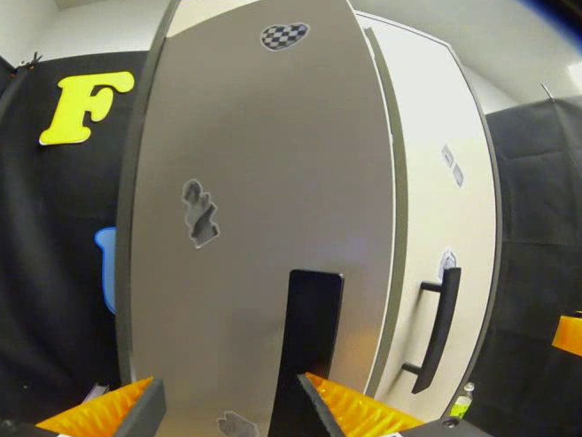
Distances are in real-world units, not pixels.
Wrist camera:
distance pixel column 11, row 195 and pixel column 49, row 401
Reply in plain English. Approximately 80.0 cm.
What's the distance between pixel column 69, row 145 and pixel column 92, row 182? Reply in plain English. I get 17.1 cm.
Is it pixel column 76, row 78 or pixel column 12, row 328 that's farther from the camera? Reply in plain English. I'd go with pixel column 76, row 78.
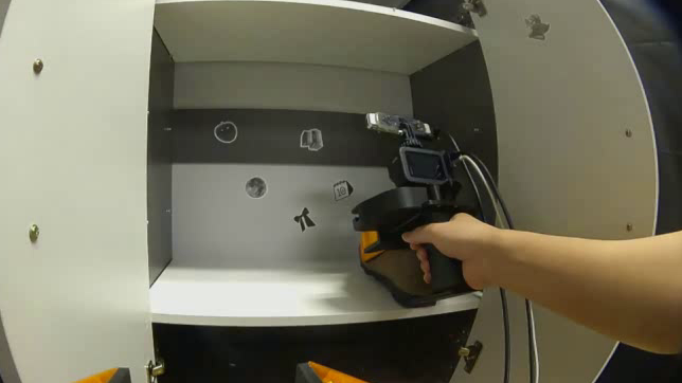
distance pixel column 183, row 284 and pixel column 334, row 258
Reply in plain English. Approximately 32.0 cm.
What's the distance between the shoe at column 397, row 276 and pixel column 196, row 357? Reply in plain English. I get 39.1 cm.
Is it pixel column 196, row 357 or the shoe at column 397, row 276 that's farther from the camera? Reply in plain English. I'd go with pixel column 196, row 357.
